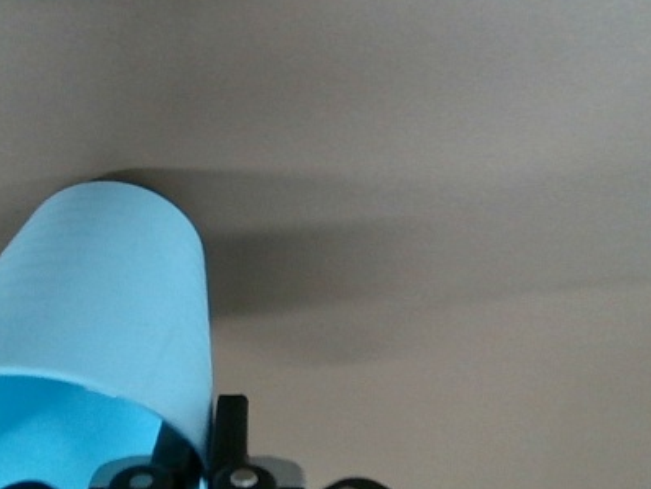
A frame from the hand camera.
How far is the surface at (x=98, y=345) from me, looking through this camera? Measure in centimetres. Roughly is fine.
Its depth is about 12 centimetres.

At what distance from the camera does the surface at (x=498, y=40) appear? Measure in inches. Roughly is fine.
7 inches, roughly.

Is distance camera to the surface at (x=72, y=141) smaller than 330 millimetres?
Yep.

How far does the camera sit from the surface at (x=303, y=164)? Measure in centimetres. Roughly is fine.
Estimated at 19 centimetres.

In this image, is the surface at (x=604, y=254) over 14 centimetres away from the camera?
Yep.

